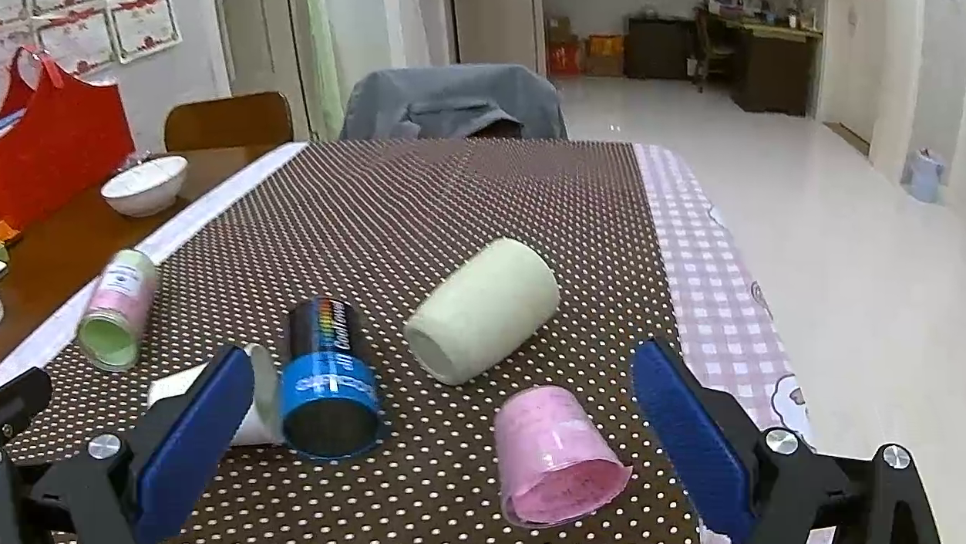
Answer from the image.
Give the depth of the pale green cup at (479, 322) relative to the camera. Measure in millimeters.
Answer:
315
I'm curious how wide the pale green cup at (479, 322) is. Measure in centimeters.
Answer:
7.2
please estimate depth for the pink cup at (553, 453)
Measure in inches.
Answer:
8.5
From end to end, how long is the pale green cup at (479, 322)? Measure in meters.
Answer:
0.119
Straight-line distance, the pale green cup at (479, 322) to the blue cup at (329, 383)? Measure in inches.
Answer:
4.3
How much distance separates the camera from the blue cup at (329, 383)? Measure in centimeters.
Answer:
26.8
